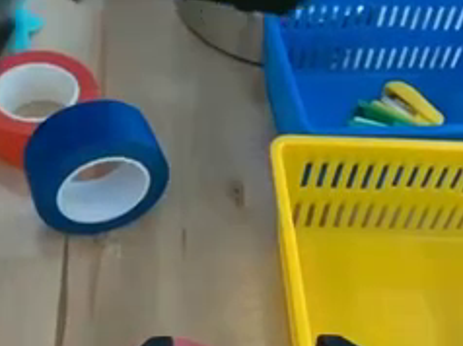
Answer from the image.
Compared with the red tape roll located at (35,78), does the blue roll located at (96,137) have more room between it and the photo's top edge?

yes

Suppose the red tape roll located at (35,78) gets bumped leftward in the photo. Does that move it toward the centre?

no

